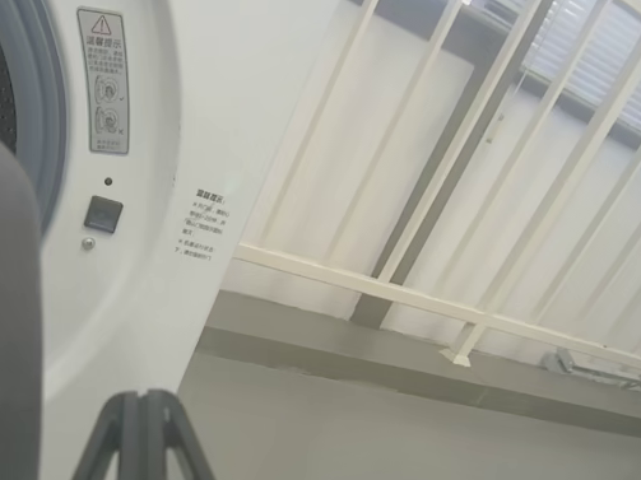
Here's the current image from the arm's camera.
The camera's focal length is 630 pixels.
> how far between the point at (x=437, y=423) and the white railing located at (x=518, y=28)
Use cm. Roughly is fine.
Roughly 87 cm
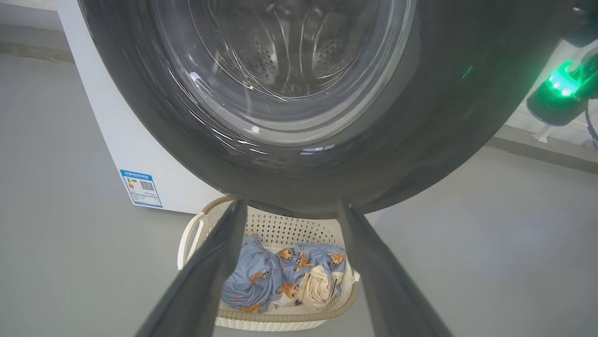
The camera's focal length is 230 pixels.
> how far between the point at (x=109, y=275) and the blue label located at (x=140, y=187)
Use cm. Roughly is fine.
Roughly 17 cm
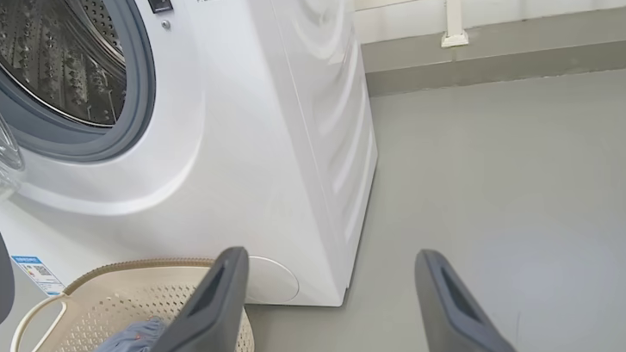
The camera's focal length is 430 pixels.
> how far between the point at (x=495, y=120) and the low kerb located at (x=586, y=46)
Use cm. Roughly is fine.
Roughly 30 cm
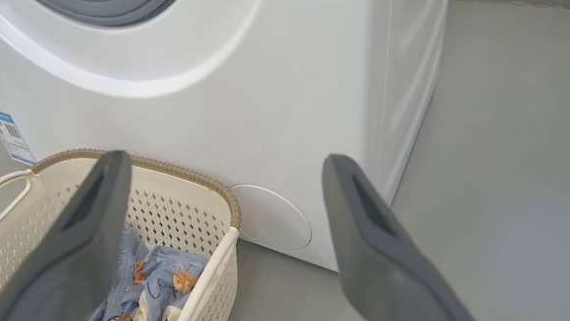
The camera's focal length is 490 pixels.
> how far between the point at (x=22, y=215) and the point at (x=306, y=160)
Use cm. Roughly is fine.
Roughly 34 cm
